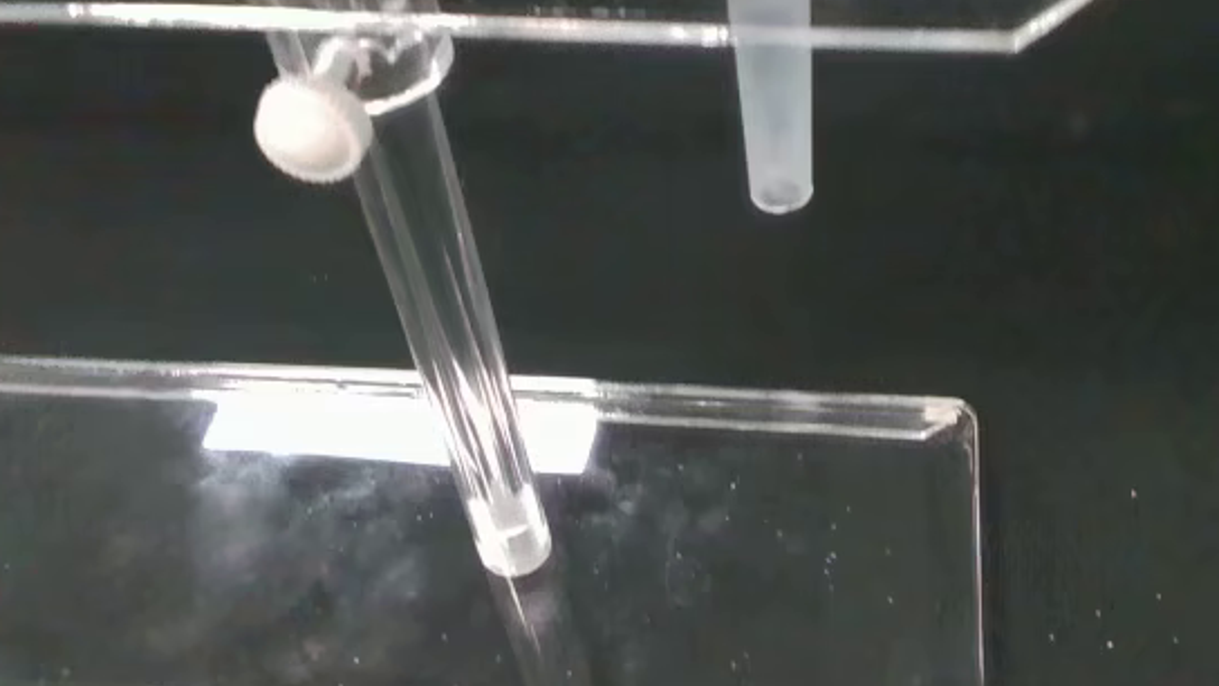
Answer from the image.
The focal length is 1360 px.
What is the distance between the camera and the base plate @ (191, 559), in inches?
12.0 inches
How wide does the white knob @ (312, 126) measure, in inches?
0.5 inches
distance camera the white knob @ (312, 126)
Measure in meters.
0.167 meters
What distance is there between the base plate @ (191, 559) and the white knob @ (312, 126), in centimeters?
16.9 centimeters
